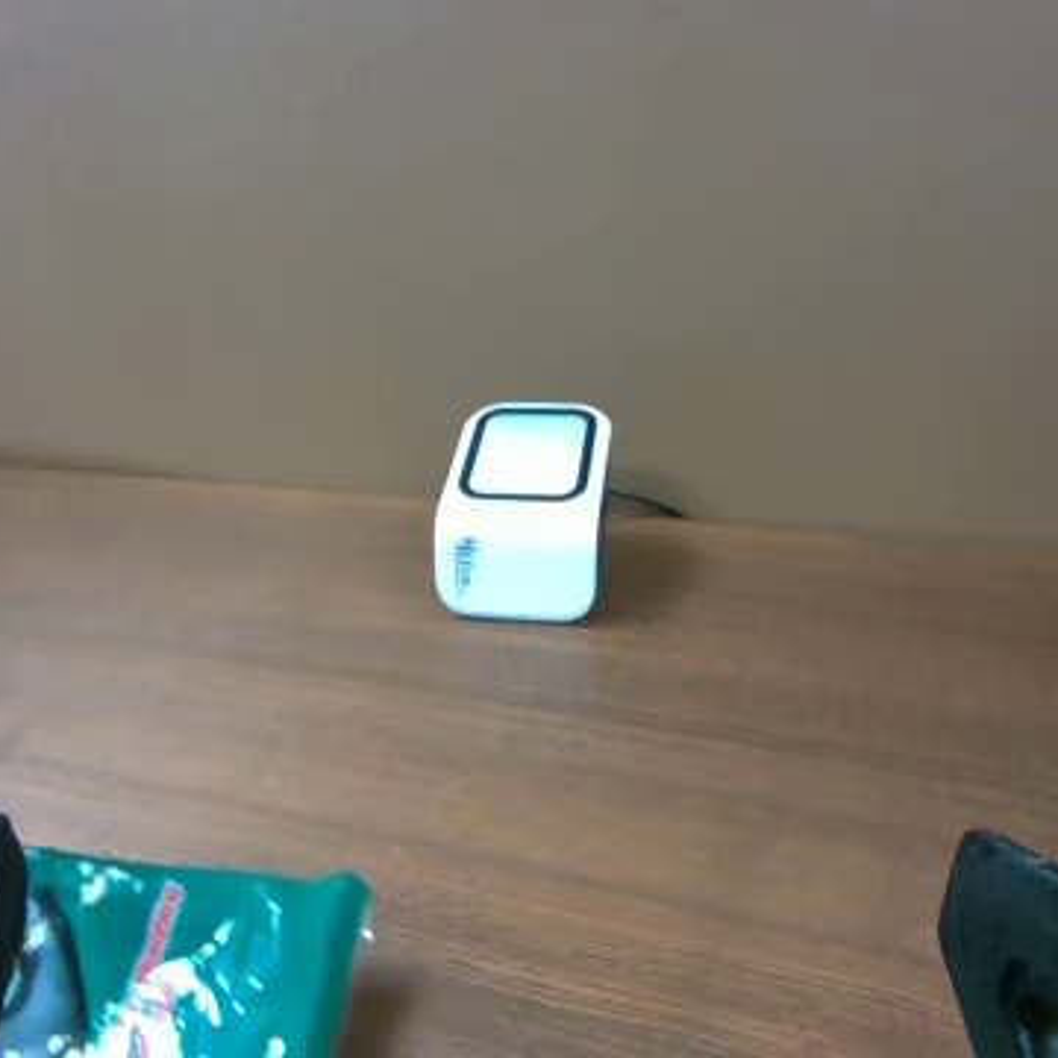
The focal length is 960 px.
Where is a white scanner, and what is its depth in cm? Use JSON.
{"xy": [524, 489], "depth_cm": 52.7}
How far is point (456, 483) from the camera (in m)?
0.539
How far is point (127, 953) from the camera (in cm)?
29.1
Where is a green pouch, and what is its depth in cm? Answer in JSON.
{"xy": [183, 959], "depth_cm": 28.8}
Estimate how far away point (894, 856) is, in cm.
35.1
